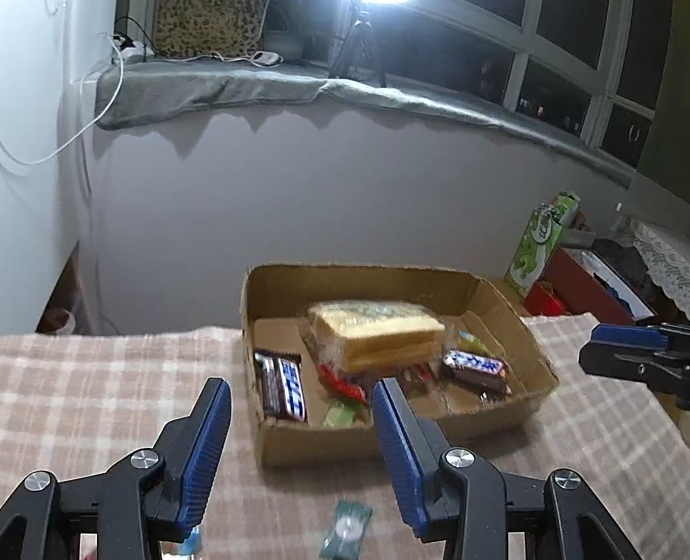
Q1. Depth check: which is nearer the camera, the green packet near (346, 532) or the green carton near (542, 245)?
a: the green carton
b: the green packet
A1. b

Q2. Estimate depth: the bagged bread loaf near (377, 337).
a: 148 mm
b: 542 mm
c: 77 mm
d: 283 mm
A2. d

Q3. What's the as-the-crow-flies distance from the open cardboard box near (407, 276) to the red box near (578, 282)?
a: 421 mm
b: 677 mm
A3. b

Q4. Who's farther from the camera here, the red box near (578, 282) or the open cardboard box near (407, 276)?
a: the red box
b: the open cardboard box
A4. a

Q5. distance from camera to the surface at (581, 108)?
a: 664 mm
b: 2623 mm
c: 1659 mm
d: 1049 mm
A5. c

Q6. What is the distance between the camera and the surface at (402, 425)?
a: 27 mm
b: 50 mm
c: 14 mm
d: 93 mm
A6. d

